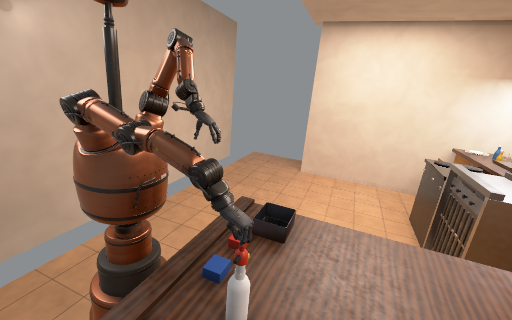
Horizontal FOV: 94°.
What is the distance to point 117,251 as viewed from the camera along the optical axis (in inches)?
46.07

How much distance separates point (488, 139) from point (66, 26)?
5376 mm

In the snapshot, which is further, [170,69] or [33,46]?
[33,46]

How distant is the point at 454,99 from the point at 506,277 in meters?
3.500

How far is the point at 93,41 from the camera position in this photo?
229.9 centimetres

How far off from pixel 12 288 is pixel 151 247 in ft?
4.425

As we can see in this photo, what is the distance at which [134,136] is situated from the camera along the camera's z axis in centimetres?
71.7

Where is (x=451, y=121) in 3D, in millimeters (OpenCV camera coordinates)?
(3003, -591, 3701)

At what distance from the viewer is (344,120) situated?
427.7 cm

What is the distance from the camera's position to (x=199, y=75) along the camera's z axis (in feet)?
12.788

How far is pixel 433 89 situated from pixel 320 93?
5.539 ft

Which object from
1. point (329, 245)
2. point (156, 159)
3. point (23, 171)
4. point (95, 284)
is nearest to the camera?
point (156, 159)

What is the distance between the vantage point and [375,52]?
3859 mm

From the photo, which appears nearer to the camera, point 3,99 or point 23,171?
point 3,99

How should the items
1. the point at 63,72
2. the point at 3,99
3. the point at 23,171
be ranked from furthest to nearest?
the point at 63,72
the point at 23,171
the point at 3,99

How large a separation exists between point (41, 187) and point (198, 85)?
8.209 ft

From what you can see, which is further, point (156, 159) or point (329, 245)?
point (329, 245)

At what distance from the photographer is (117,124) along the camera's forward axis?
75.3 cm

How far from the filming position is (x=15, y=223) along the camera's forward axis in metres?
2.001

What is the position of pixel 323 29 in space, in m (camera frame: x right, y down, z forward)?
(1.138, -2.199, 4.060)

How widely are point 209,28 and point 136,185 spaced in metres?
3.663

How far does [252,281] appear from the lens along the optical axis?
90.2cm

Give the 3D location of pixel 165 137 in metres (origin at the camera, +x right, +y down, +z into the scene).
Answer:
(-0.255, -0.063, 0.680)
